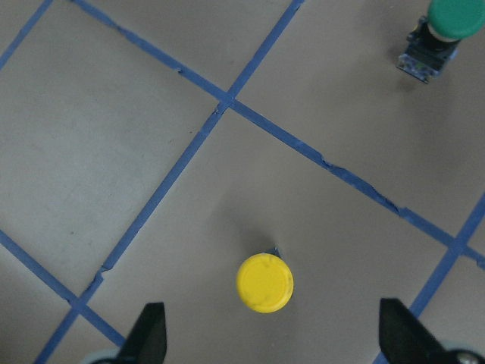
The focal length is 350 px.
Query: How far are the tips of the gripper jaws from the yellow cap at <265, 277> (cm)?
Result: ~7.9 cm.
